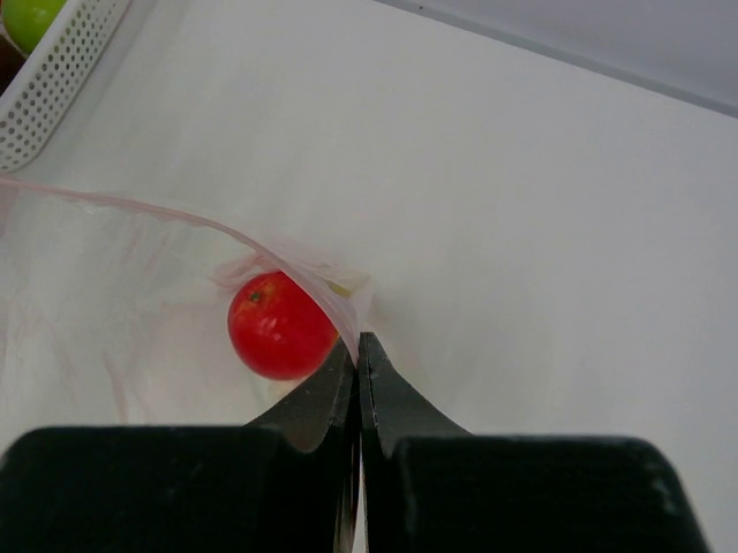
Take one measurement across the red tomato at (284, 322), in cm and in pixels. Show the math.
Actual span ≈ 6.3 cm
Endpoints: (245, 362), (309, 298)
Span in the image = √((309 − 245)² + (362 − 298)²) = 91 px
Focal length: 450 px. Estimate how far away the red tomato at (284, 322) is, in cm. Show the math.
Distance = focal length × actual span / span in the image = 450 × 6.3 / 91 = 31.2 cm
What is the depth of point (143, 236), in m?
0.45
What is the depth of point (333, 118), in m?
0.51
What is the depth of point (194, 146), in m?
0.48
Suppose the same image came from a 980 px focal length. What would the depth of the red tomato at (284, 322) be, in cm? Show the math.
Distance = focal length × actual span / span in the image = 980 × 6.3 / 91 = 67.8 cm
